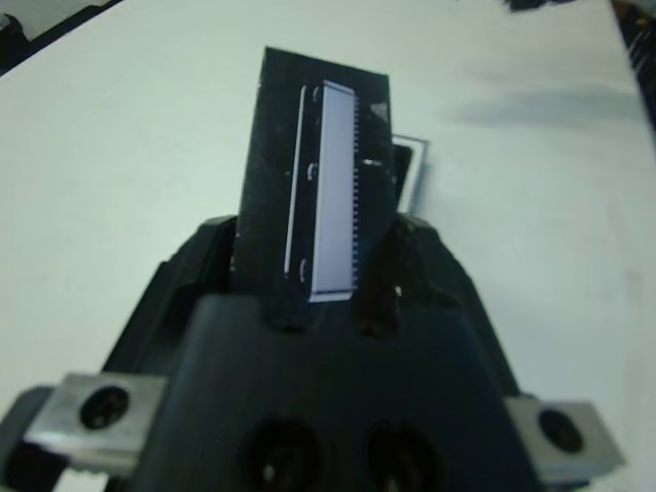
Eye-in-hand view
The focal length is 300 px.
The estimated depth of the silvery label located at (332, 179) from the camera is 10.7 cm.
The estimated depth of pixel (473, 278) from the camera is 22.2 cm.
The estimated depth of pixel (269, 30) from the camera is 47.7 cm.
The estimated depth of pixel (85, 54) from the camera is 44.6 cm.
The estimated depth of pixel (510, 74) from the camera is 36.1 cm.
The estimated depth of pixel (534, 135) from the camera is 29.9 cm.
